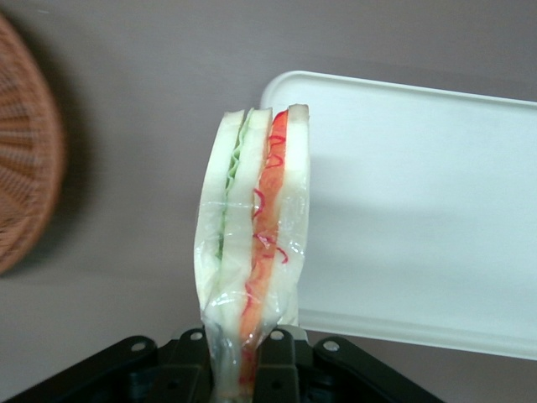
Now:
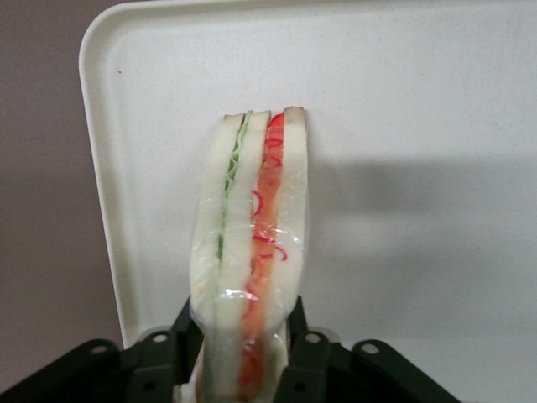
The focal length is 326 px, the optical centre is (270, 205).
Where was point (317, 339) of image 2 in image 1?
on the gripper
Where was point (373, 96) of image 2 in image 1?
[424, 143]
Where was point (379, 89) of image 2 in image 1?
[427, 140]
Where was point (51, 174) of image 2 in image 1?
hidden
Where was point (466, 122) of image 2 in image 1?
[469, 165]
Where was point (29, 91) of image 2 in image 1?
[217, 103]
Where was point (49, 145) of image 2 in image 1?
hidden
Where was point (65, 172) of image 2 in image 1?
hidden
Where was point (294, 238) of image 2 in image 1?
moved
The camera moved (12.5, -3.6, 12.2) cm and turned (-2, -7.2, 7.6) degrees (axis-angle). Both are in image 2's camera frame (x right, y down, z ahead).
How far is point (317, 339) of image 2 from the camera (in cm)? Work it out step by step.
Match in image 1: it moves with the camera, so can't triangulate
Estimated depth ≈ 11.4 cm
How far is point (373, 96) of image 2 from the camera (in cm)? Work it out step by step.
Match in image 1: (424, 143)
Lens distortion: small
With the camera's turn undone = (424, 143) rotated by (2, 7.2, -7.6) degrees = (468, 102)
Parallax in x = 468 − 373 = 95 px
Pixels from centre = 468 − 270 = 198 px
Depth = (focal length × move right − pixels from centre × move ahead) / parallax = (326 × 12.5 − 198 × 12.2) / 95 = (4075 − 2415.6) / 95 = 1659.4 / 95 = 17.5 cm
